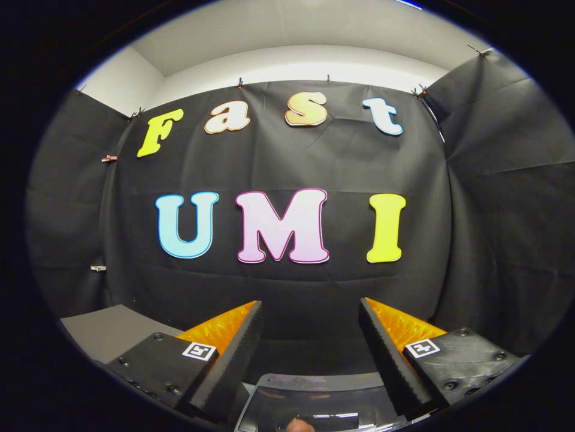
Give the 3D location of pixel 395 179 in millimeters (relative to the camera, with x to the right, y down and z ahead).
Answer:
(446, -180, 719)

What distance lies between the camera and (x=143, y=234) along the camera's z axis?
2.500ft

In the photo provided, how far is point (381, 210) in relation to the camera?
70.3cm

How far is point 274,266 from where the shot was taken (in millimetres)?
719

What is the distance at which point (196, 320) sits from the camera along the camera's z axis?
711 millimetres

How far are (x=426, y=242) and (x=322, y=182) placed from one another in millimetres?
527

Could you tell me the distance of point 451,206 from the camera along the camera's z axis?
25.86 inches

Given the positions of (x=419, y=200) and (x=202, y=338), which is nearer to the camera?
(x=202, y=338)

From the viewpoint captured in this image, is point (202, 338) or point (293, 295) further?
point (293, 295)

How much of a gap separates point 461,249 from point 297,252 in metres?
0.70

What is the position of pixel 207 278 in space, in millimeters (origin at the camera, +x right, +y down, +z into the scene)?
(-339, 287, 730)

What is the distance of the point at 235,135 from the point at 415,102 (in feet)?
3.38

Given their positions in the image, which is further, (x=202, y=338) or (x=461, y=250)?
(x=461, y=250)

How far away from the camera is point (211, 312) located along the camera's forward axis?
0.71m

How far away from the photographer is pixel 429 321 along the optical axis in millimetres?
604

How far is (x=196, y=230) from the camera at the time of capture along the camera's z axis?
0.75 m

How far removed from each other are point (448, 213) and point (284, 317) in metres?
0.88

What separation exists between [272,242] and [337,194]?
0.32 metres

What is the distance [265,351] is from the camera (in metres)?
0.66

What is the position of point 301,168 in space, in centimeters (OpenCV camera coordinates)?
(5.2, -21.7, 75.6)

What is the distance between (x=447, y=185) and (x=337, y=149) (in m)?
0.55
